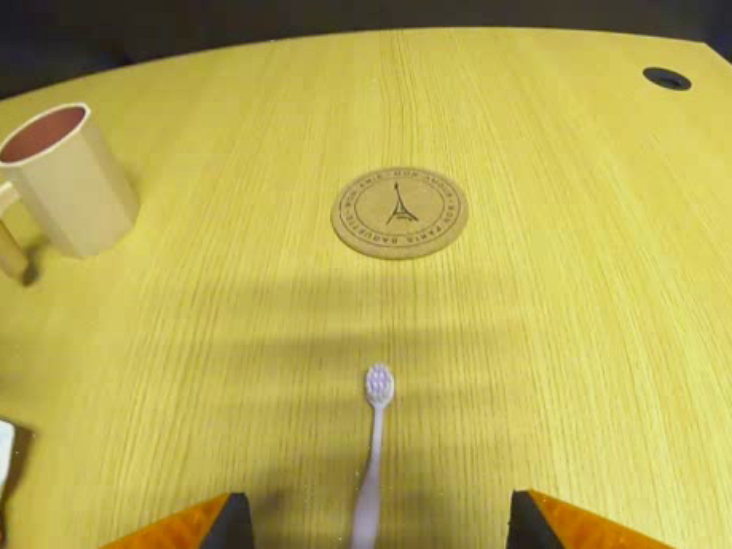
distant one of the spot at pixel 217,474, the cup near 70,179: the cup near 70,179
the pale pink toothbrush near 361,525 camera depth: 20.0 cm
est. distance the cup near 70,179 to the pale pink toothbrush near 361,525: 28.8 cm
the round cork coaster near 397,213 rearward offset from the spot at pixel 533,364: 8.1 cm
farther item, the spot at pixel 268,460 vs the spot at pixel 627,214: the spot at pixel 627,214
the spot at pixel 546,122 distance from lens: 40.4 cm
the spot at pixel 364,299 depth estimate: 29.2 cm
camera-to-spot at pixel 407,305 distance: 28.6 cm
